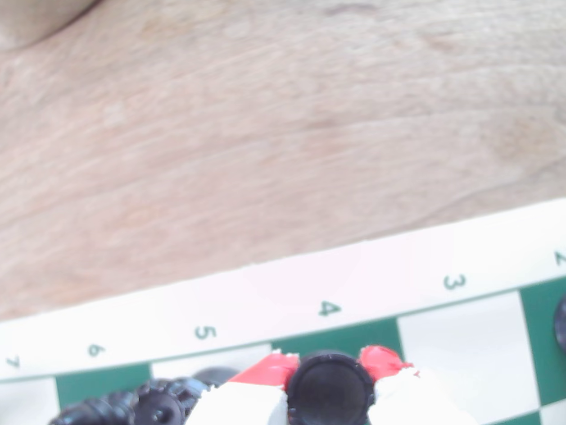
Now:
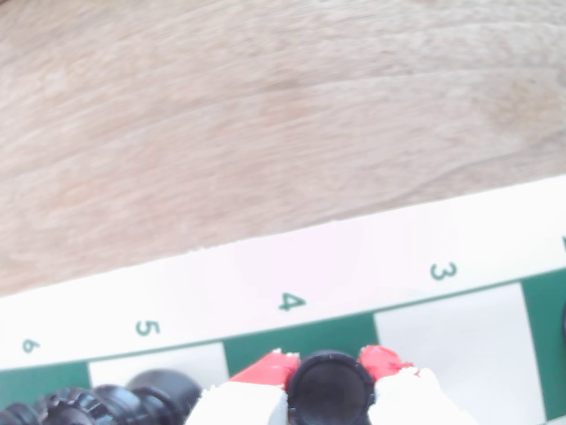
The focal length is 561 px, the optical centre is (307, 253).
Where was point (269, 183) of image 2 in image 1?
[310, 209]
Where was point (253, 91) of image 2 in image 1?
[293, 130]
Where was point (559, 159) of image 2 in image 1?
[553, 186]
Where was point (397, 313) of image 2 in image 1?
[416, 317]
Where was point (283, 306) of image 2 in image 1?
[322, 312]
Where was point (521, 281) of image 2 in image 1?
[519, 290]
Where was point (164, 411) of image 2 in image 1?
hidden
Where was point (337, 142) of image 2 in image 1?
[366, 175]
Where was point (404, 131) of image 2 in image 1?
[422, 165]
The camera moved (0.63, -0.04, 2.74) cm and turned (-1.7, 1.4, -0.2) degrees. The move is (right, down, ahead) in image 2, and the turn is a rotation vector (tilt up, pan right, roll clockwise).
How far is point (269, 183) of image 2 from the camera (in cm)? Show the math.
Same point in image 1: (310, 209)
Lens distortion: small
Without the rotation = (310, 209) rotated by (1.7, -1.4, 0.2) degrees = (296, 192)
Parallax in x = 296 − 269 = 27 px
Pixels from centre = 296 − 307 = -11 px
Depth = (focal length × move right − pixels from centre × move ahead) ÷ parallax = (561 × 0.63 − (-11) × 2.74) ÷ 27 = (353.43 − (-30.14)) ÷ 27 = 383.57 ÷ 27 = 14.2 cm
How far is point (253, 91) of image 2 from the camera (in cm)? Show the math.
Same point in image 1: (293, 130)
Lens distortion: too large to triangulate
Depth by eye ≈ 14.8 cm
